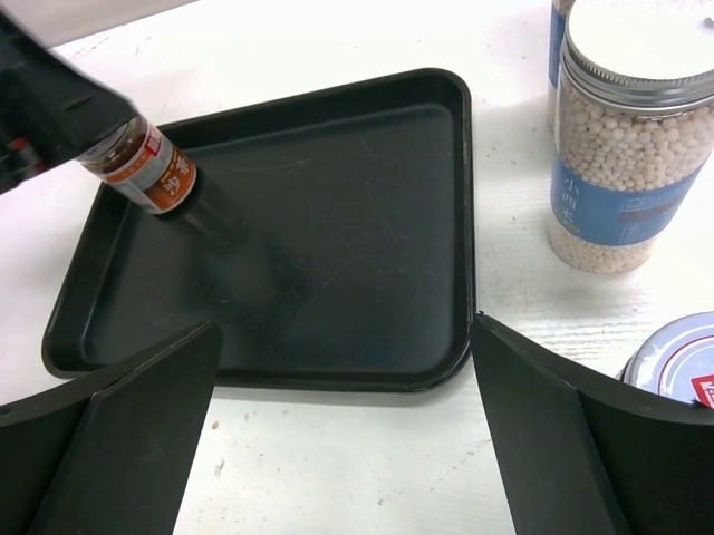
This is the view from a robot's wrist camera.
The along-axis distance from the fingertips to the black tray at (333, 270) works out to 0.12 metres.
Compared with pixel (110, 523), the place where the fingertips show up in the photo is higher.
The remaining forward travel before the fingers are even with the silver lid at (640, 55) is 0.06 metres.
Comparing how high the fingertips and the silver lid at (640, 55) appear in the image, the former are lower.
